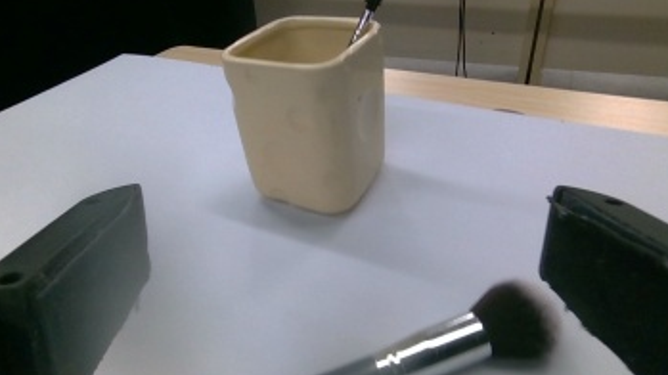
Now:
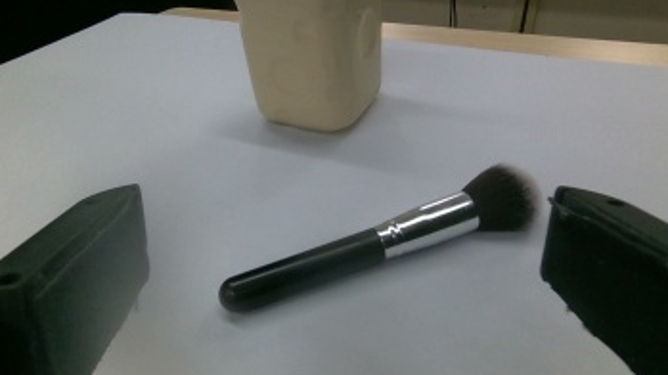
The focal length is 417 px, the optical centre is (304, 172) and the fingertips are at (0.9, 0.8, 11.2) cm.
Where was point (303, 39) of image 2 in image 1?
[298, 126]
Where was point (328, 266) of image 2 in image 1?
out of view
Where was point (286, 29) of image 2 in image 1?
[280, 115]
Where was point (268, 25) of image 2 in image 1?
[262, 110]
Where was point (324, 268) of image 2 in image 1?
out of view
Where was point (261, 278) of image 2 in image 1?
out of view
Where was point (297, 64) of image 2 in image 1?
[293, 148]
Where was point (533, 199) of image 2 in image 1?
[551, 327]
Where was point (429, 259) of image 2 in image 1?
out of view
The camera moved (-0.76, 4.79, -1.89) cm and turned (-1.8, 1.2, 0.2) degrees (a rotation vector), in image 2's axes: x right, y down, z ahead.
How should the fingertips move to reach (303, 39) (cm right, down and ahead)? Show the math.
Match in image 1: (298, 126)
Lens distortion: small
Corrected for the turn = (298, 126) rotated by (1.8, -1.2, -0.2) degrees = (289, 113)
Disparity in y = 113 − 39 = 74 px
Pixels from centre = 113 − 172 = -59 px
Depth = (focal length × move down − pixels from centre × move ahead) ÷ disparity = (417 × 4.79 − (-59) × (-1.89)) ÷ 74 = (1997.43 − 111.51) ÷ 74 = 1885.92 ÷ 74 = 25.5 cm
Right of the camera = (x − centre x) × depth ÷ focal length = (303 − 304) × 25.5 ÷ 417 = -0.1 cm
Down from the camera = (y − centre y) × depth ÷ focal length = (39 − 172) × 25.5 ÷ 417 = -8.1 cm
From the fingertips = (right, down, depth) − fingertips = (-0.1, -8.1, 25.5) − (0.9, 0.8, 11.2) = (-1.0, -8.9, 14.3) cm
Between the fingers? no
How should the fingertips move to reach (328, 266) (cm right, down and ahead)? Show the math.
Match in image 1: out of view, so can't triangulate
Depth by eye ≈ 19.4 cm
Right of the camera = (x − centre x) × depth ÷ focal length = (328 − 304) × 19.4 ÷ 417 = 1.1 cm
Down from the camera = (y − centre y) × depth ÷ focal length = (266 − 172) × 19.4 ÷ 417 = 4.4 cm
From the fingertips = (right, down, depth) − fingertips = (1.1, 4.4, 19.4) − (0.9, 0.8, 11.2) = (0.2, 3.6, 8.2) cm
Between the fingers? no
